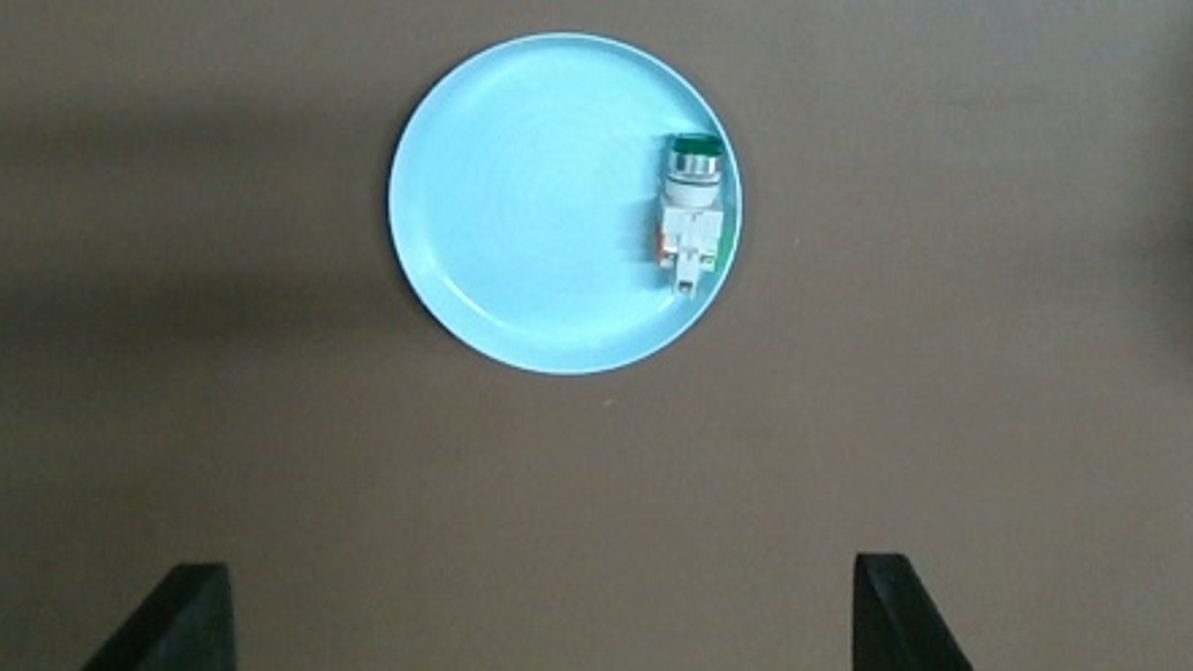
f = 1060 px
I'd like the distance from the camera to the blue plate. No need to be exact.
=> 57 centimeters
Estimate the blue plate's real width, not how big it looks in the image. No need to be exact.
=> 19 centimeters
